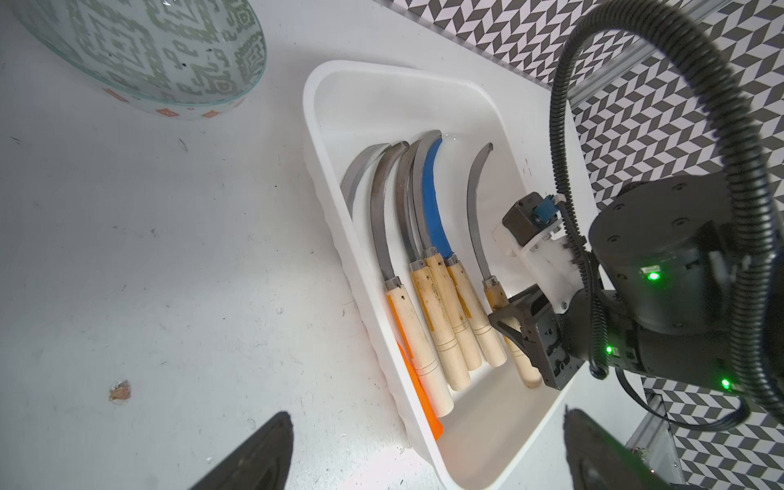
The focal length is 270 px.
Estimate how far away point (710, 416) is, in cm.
58.4
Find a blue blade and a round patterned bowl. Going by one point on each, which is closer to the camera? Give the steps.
Blue blade: at (433, 199), depth ≈ 34.1 cm
Round patterned bowl: at (161, 51), depth ≈ 20.1 cm
Compare the depths: 20.1 < 34.1
Closer: round patterned bowl
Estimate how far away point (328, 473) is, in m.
0.226
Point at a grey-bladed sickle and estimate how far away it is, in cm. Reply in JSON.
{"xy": [473, 212], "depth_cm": 38.6}
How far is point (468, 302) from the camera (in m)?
0.333
